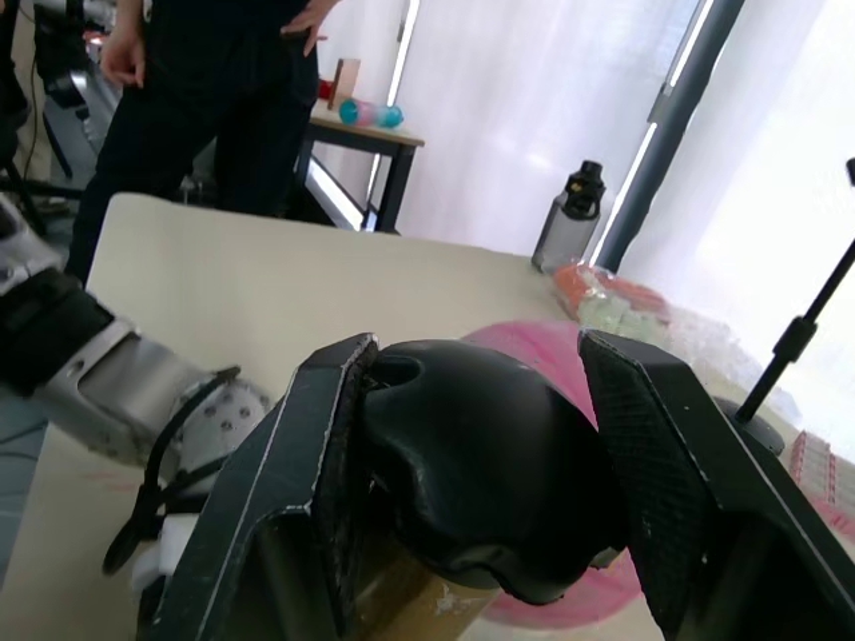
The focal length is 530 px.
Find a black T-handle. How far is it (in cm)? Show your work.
Location: (468, 461)
Opposite edges: (437, 340), (547, 603)
Span in the image = sqrt((547 - 437)^2 + (603 - 340)^2) = 285 px
Real span: about 4.1 cm
Distance from the camera = focal length * real span / span in the image = 530 * 4.1 / 285 = 7.6 cm
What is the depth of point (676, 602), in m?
0.064
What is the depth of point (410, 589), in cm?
7.9
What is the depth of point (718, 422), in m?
0.065
